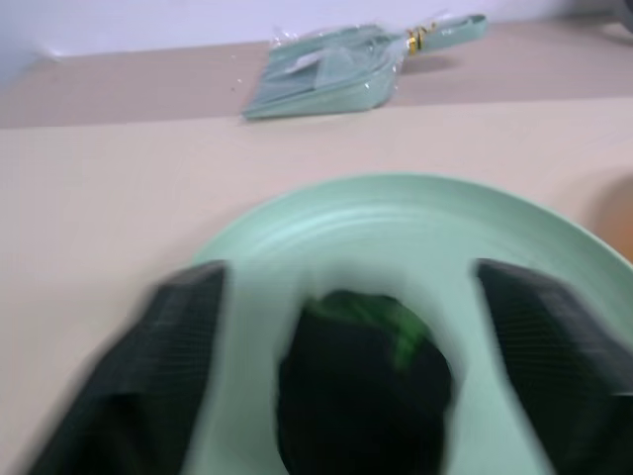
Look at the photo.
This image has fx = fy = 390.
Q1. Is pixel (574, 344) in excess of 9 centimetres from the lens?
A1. no

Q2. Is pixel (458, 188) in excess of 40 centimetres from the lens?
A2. no

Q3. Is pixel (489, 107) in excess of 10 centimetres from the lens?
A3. yes

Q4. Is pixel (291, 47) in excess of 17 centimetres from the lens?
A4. yes

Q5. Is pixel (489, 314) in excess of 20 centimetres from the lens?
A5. no

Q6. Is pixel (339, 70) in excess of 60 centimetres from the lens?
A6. no

